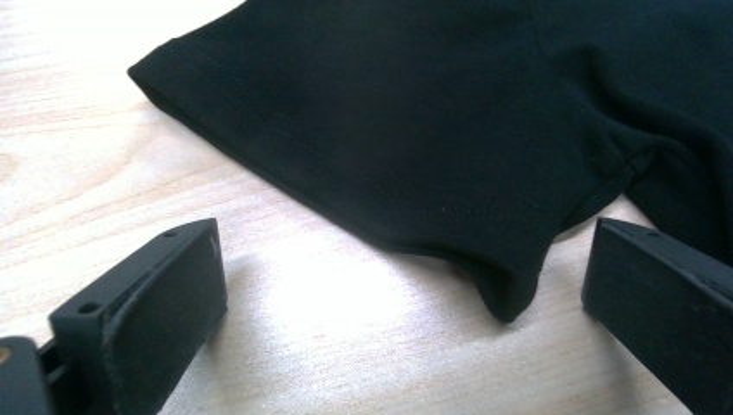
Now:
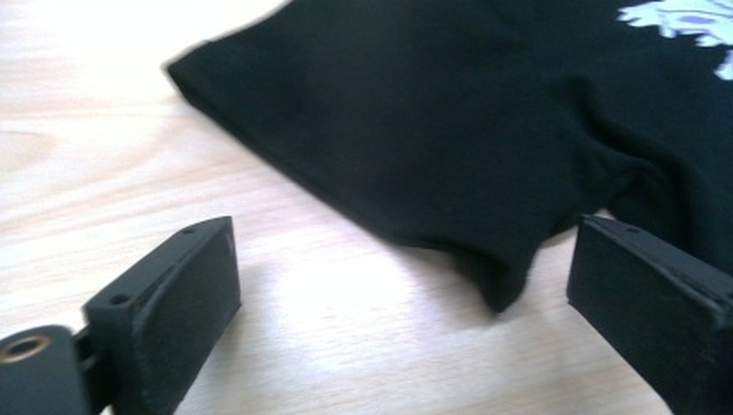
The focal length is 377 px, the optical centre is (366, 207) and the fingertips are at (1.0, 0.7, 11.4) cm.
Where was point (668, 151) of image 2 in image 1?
[693, 126]
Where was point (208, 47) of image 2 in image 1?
[173, 46]
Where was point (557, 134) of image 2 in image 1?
[564, 113]
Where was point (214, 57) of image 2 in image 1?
[181, 56]
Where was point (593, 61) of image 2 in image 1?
[601, 26]
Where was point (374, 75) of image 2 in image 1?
[359, 63]
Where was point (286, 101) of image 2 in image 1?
[263, 99]
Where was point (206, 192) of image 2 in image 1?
[182, 205]
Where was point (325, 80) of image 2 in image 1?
[306, 73]
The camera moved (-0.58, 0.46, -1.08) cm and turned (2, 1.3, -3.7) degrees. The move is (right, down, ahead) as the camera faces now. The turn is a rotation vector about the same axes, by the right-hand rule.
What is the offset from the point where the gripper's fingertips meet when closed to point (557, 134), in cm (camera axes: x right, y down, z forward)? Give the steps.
Match in image 1: (564, 113)
Lens distortion: small
Corrected for the turn = (564, 113) rotated by (-2, -1.3, 3.7) degrees = (557, 140)
Parallax in y = 140 - 134 = 6 px, too small to triangulate
Depth: about 13.4 cm
Right of the camera = (x - centre x) * depth / focal length = (557 - 366) * 13.4 / 377 = 6.8 cm
Down from the camera = (y - centre y) * depth / focal length = (134 - 207) * 13.4 / 377 = -2.6 cm
Offset = (right, down, depth) - fingertips = (6.8, -2.6, 13.4) - (1.0, 0.7, 11.4) = (5.8, -3.3, 2.0) cm
If I closed now, would that point be between the fingertips? no
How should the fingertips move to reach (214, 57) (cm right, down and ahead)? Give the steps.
Match in image 1: (181, 56)
Lens distortion: small
Corrected for the turn = (181, 56) rotated by (-2, -1.3, 3.7) degrees = (183, 58)
Parallax in x = 183 - 214 = -31 px
Pixels from centre = 183 - 366 = -183 px
Depth = (focal length * move right - pixels from centre * move ahead) / parallax = (377 * (-0.58) - (-183) * (-1.08)) / (-31) = (-218.66 - 197.64) / (-31) = -416.3 / (-31) = 13.4 cm
Right of the camera = (x - centre x) * depth / focal length = (214 - 366) * 13.4 / 377 = -5.4 cm
Down from the camera = (y - centre y) * depth / focal length = (57 - 207) * 13.4 / 377 = -5.3 cm
Offset = (right, down, depth) - fingertips = (-5.4, -5.3, 13.4) - (1.0, 0.7, 11.4) = (-6.4, -6.0, 2.0) cm
If I closed now, would that point be between the fingertips? no
